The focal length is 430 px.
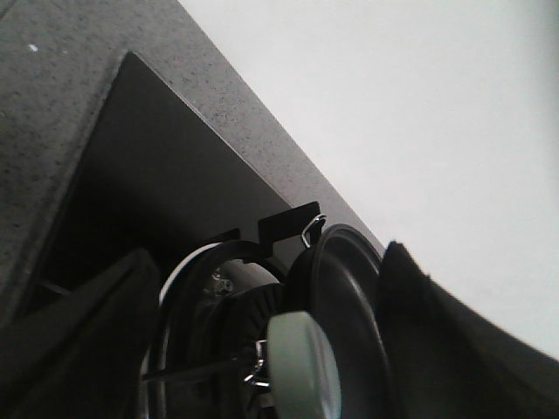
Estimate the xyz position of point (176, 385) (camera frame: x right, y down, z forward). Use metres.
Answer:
(-0.049, 0.092, 0.203)

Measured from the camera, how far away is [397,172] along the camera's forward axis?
0.508m

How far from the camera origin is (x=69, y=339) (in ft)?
0.236

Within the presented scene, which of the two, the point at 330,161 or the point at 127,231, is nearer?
the point at 127,231

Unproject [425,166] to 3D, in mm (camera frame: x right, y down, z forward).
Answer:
(168, -27, 496)

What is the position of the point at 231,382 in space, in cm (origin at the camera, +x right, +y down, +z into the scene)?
(-2.3, 9.1, 20.3)

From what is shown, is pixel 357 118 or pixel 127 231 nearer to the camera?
pixel 127 231

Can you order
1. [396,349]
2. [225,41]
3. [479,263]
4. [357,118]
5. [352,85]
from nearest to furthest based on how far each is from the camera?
[396,349] < [225,41] < [352,85] < [357,118] < [479,263]

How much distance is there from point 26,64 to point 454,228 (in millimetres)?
538

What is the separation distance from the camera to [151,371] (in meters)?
0.196

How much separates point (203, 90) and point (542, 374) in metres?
0.325

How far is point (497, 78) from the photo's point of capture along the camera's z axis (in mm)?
395

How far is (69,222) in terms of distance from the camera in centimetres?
20.6

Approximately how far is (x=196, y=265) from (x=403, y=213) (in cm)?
38.9

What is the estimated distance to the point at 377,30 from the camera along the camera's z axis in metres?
0.365

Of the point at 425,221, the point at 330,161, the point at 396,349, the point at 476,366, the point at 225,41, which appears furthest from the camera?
the point at 425,221

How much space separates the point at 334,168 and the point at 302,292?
31.7 cm

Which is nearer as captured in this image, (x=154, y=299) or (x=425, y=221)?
(x=154, y=299)

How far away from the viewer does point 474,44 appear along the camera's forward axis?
1.212ft

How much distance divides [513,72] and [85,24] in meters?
0.353

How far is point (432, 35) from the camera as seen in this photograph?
1.198ft

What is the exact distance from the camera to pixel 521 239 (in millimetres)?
605

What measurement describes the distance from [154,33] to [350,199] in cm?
32.4
